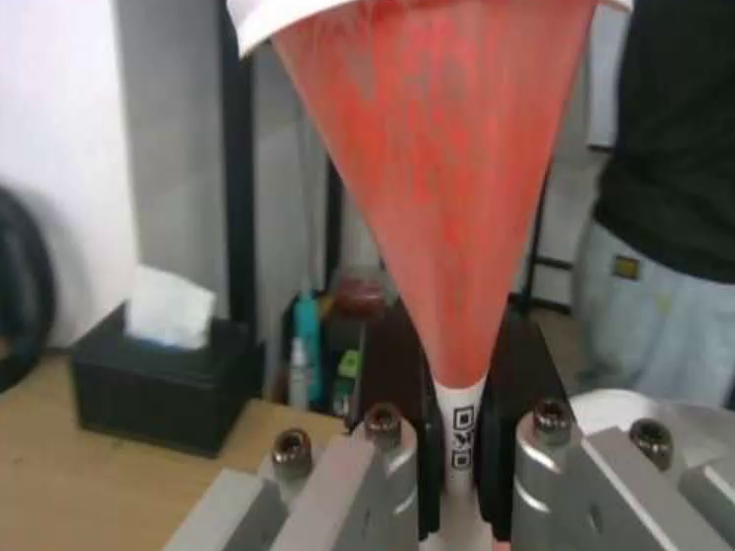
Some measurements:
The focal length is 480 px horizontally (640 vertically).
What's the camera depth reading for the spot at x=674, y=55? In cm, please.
Approximately 71.3 cm.
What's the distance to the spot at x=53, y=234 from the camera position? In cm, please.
I'd estimate 74.8 cm.
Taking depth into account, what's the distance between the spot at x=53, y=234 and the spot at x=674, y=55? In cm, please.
Looks like 96.5 cm.
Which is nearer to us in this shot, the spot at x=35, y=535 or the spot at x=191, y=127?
The spot at x=35, y=535 is closer to the camera.
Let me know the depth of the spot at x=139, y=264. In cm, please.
I'd say 72.9 cm.
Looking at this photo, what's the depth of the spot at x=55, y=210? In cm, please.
That's 73.3 cm.
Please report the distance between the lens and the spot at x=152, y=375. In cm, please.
I'd estimate 63.4 cm.
